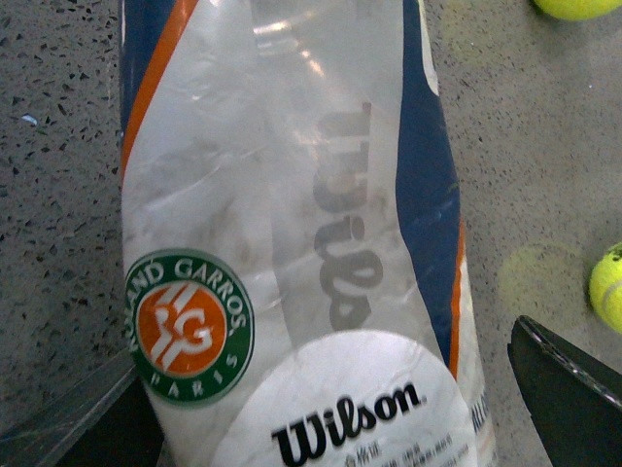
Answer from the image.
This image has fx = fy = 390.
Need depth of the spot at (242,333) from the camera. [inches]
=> Estimated at 2.7 inches.
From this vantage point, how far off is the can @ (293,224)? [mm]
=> Roughly 73 millimeters.
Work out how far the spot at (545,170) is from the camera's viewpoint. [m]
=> I'd estimate 0.242 meters.
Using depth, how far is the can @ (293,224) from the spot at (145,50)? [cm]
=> Roughly 4.0 centimeters.
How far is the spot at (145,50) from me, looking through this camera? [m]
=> The depth is 0.068 meters.
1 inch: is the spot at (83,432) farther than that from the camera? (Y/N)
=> Y
